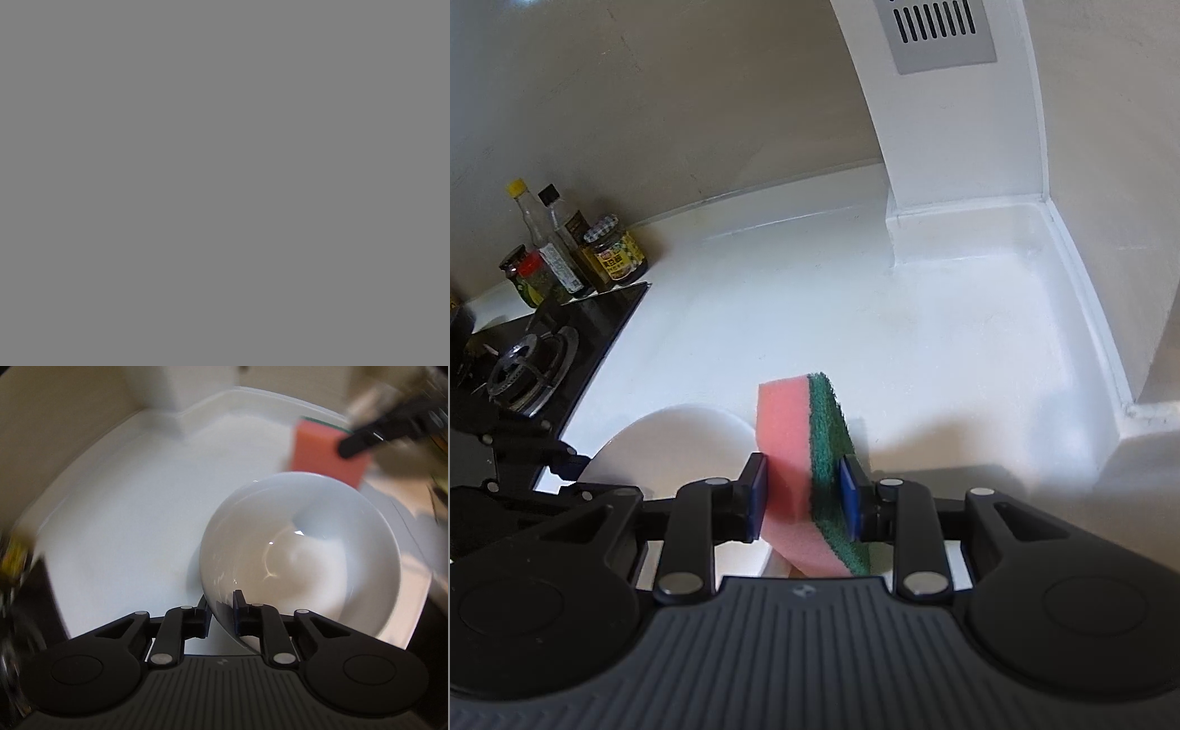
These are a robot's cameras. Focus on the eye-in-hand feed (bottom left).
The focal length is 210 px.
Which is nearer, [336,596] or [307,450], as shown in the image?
[307,450]

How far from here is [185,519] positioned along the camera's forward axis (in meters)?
0.27

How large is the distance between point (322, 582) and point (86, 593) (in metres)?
0.29

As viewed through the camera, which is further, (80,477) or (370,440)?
(80,477)

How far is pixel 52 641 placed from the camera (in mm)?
212

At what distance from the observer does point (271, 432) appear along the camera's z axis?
327 mm

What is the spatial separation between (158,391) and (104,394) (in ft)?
0.42

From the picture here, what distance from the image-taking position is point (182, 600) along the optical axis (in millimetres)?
219

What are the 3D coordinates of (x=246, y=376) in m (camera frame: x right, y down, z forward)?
(0.046, -0.331, 0.304)

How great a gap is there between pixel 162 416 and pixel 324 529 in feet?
1.13

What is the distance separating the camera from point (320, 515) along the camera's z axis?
0.576 feet

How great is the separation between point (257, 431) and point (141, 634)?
370 mm

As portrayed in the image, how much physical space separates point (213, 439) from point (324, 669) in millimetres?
377

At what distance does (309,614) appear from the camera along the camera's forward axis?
0.09 metres

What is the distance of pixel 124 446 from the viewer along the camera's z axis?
39.9cm

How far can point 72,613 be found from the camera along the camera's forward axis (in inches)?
9.22

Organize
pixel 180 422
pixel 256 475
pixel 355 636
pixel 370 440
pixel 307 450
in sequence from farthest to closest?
pixel 180 422 > pixel 256 475 > pixel 307 450 > pixel 370 440 > pixel 355 636

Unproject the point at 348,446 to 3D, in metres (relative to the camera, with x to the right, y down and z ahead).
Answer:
(0.095, -0.078, 0.125)

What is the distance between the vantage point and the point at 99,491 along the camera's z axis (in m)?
0.34

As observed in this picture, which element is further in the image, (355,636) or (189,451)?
(189,451)

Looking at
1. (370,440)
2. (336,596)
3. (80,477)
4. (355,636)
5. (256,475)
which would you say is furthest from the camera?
(80,477)

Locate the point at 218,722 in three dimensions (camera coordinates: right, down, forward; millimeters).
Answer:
(-1, 40, 37)

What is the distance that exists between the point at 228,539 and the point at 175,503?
0.480ft
